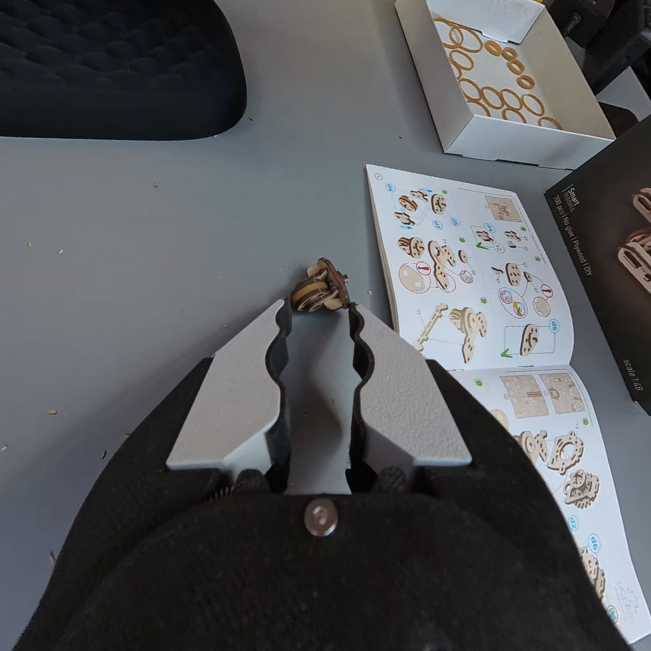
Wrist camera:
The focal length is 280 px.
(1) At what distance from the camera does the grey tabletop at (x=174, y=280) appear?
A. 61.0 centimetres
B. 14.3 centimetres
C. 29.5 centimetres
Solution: B
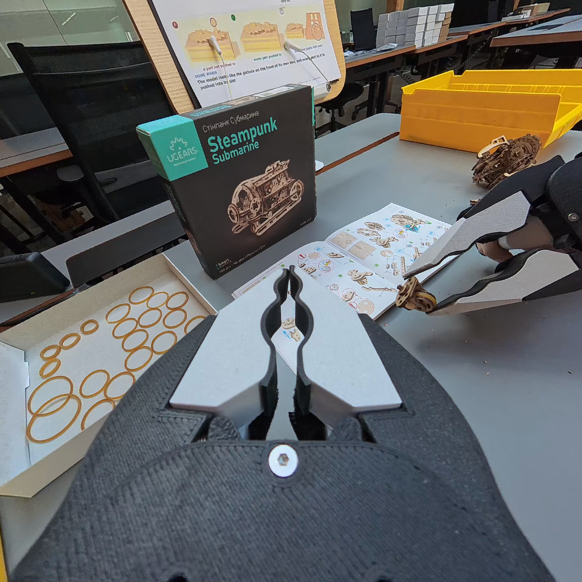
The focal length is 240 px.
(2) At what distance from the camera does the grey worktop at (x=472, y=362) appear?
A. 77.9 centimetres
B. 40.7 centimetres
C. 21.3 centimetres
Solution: C
